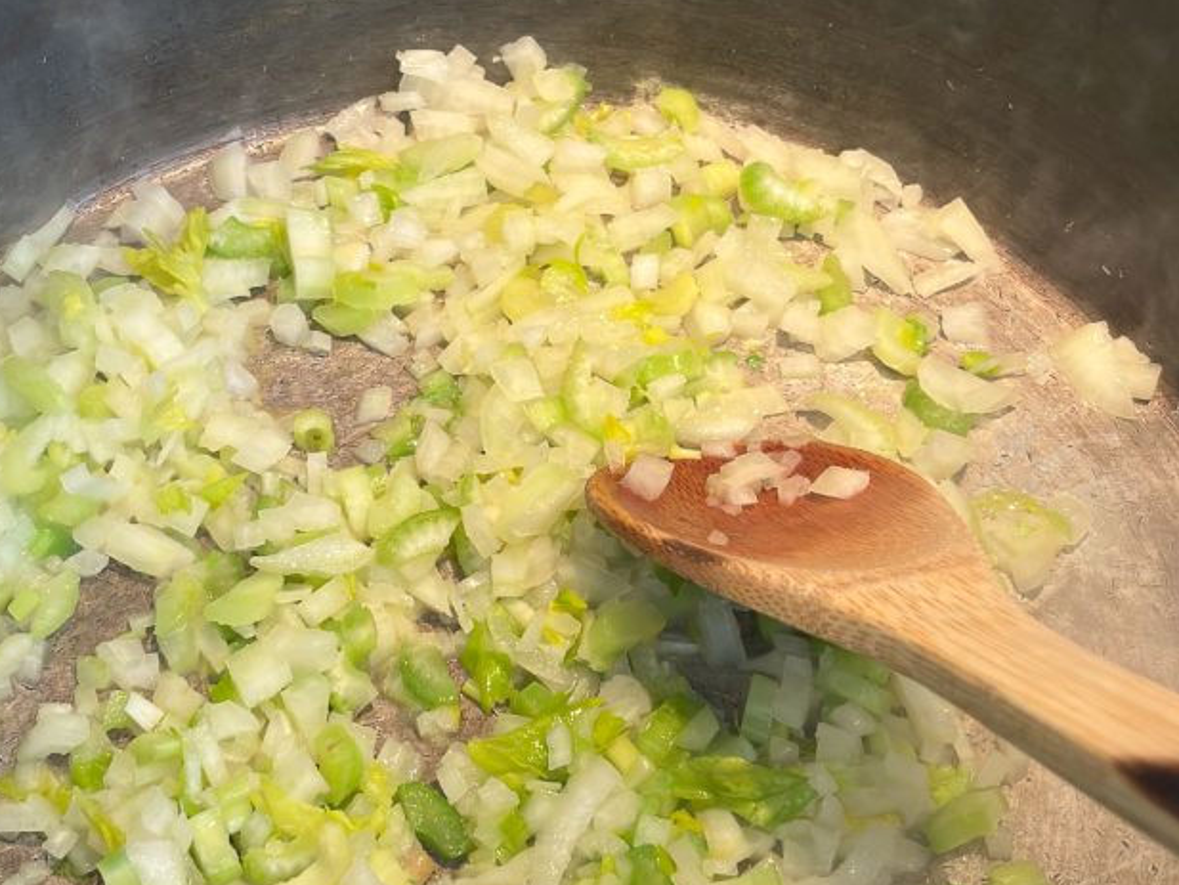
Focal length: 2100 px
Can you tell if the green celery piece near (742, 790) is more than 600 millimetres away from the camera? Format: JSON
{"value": false}
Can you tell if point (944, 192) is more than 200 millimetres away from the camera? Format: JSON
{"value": true}
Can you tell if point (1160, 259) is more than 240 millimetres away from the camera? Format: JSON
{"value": true}
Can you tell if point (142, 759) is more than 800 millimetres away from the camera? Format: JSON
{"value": false}
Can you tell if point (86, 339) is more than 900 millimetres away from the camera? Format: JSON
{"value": false}
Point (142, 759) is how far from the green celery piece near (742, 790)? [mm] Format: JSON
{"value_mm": 106}
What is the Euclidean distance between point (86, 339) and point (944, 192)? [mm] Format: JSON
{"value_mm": 184}
